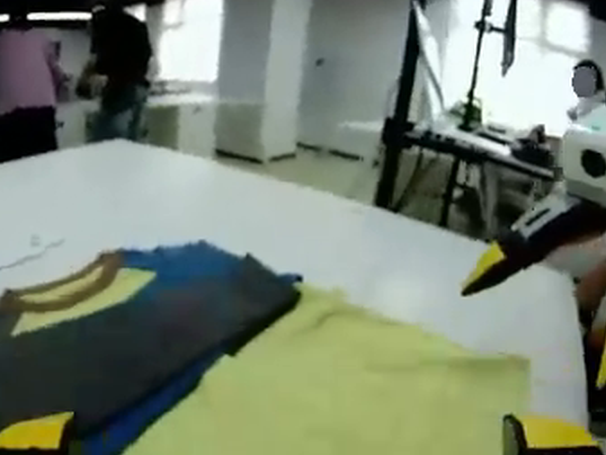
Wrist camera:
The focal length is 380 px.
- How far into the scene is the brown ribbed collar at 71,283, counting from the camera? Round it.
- About 13 in from the camera.
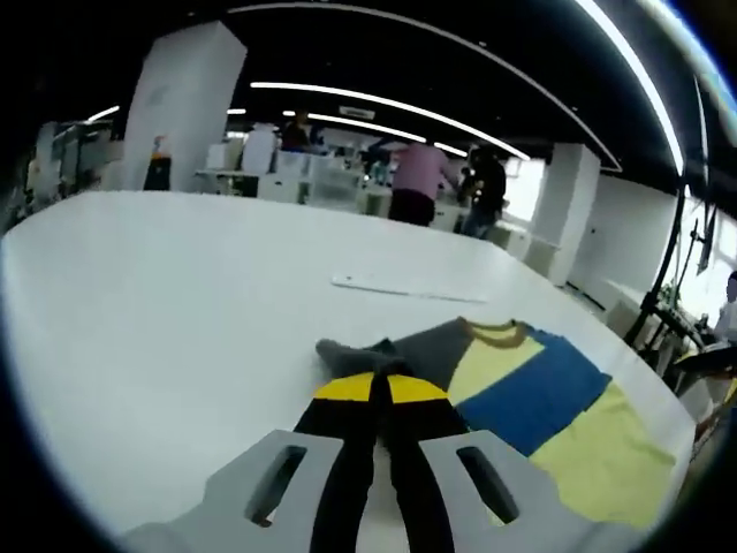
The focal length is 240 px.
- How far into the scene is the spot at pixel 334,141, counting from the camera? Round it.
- About 224 in from the camera.
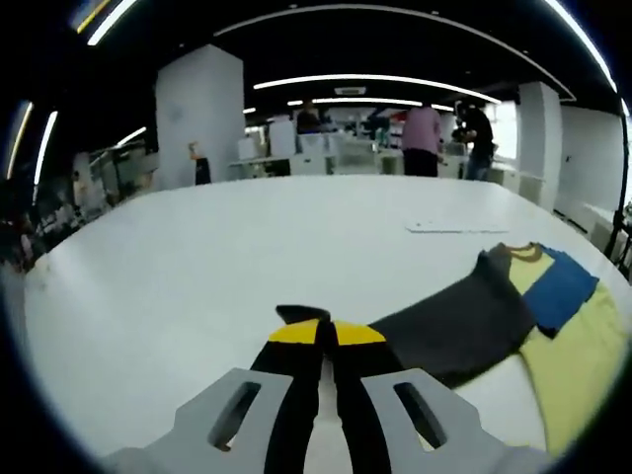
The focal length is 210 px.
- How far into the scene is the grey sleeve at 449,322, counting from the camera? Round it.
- About 7 in from the camera.
